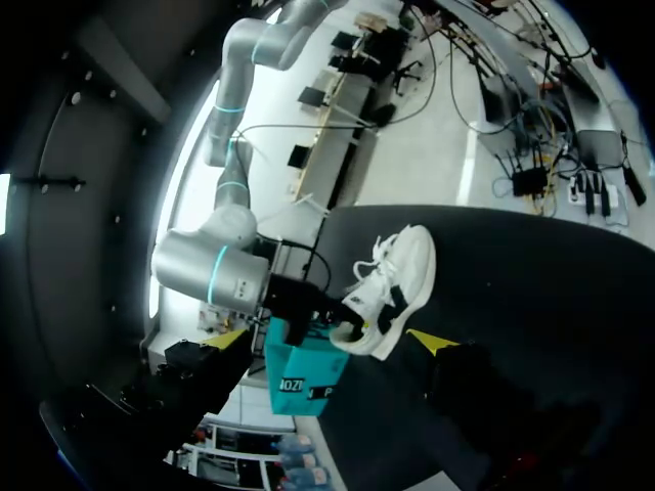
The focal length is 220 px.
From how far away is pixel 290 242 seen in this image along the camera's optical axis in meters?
3.148

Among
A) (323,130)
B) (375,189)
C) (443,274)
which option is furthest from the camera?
(323,130)

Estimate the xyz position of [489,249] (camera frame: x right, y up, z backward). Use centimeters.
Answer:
(24.3, 0.3, -25.9)

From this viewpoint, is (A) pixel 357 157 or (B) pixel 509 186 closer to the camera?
(B) pixel 509 186

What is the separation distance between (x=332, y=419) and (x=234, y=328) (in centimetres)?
325.6

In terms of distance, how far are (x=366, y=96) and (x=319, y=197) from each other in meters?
2.177

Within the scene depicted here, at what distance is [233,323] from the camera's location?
125.31 inches

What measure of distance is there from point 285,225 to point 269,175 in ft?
2.606

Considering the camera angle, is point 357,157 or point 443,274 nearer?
point 443,274

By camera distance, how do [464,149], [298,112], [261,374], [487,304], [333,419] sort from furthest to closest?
[261,374] → [298,112] → [464,149] → [333,419] → [487,304]

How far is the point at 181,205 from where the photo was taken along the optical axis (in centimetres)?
269.9

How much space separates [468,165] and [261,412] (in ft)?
12.150

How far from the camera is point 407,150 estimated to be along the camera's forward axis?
1.890m

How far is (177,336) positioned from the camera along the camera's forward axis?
3.053 metres

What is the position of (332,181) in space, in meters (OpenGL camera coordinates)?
(0.063, 1.111, -3.335)

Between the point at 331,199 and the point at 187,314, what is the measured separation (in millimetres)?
3152

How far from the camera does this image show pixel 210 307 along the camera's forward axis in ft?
10.216

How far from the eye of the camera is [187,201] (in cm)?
271.6

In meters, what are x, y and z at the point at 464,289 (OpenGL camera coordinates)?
(0.213, -0.061, -0.287)

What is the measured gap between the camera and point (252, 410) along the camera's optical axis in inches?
92.60

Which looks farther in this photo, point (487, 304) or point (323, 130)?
point (323, 130)

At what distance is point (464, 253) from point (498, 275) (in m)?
0.081

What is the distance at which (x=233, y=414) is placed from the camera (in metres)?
2.142
